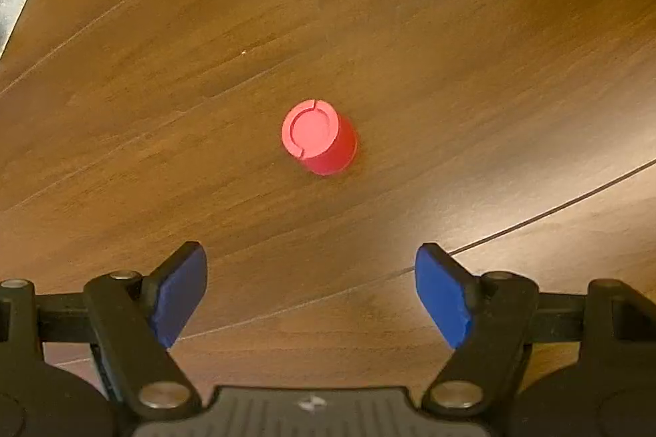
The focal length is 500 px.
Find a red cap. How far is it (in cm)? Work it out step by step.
Position in the image: (315, 135)
Edges: (289, 111), (348, 164)
Apparent span = sqrt((348 - 289)^2 + (164 - 111)^2) = 79 px
True span ≈ 4.0 cm
Distance from the camera = focal length * true span / apparent span = 500 * 4.0 / 79 = 25.3 cm
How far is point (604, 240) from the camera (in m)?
0.192
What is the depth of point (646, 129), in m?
0.198
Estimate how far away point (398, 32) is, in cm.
26.6
